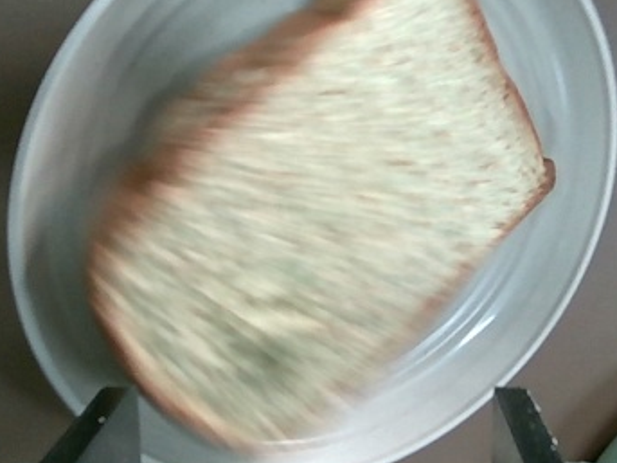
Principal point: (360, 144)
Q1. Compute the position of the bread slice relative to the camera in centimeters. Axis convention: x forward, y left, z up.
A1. (18.4, 0.5, -0.7)

